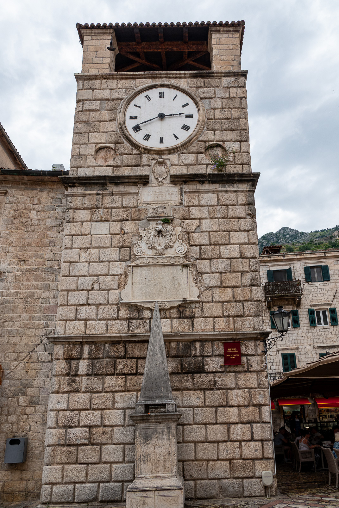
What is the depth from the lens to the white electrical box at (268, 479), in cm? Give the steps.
Edge pixels: (267, 470), (267, 486)
True span parallel to the image plane ≈ 25.0 cm
Span in the image = 486 − 470 = 16 px
Focal length ≈ 400 px
Distance = focal length × true span / span in the image = 400 × 25.0 / 16 = 625.0 cm
